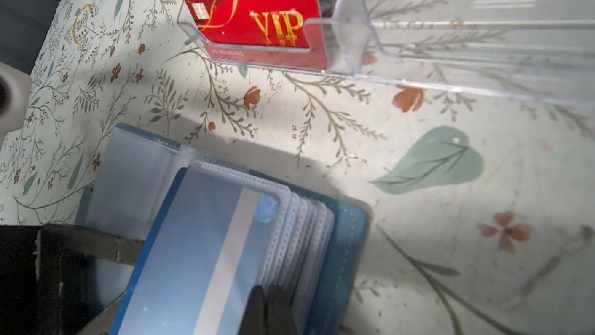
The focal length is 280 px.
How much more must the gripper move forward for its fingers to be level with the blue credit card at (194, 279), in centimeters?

Approximately 1.3 centimeters.

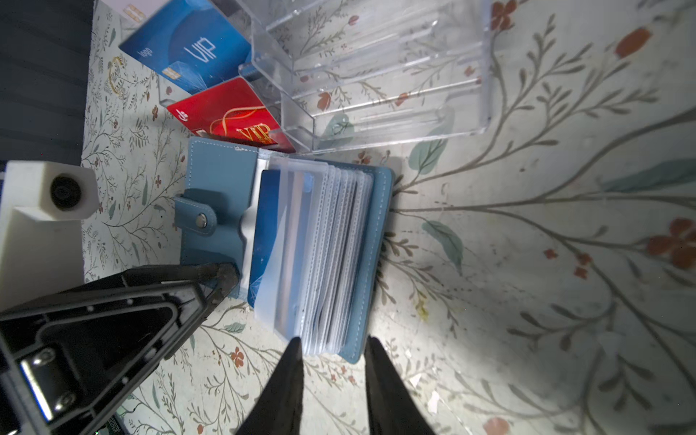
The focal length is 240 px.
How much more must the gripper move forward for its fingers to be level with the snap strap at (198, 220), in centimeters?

Approximately 9.2 centimeters.

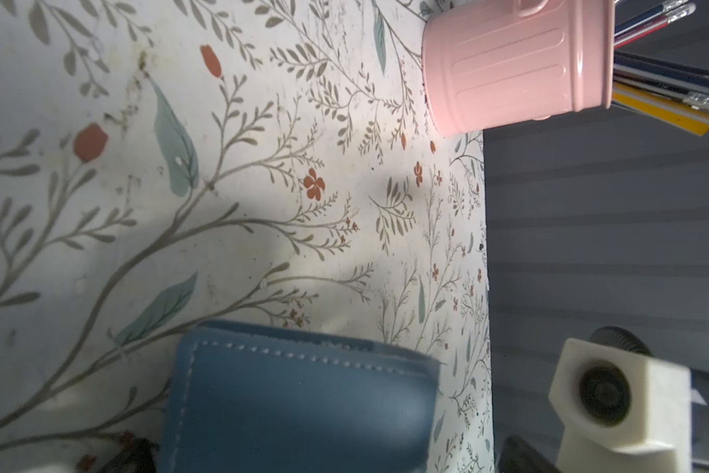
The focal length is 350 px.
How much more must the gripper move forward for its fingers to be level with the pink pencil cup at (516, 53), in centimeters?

Approximately 20.2 centimeters.

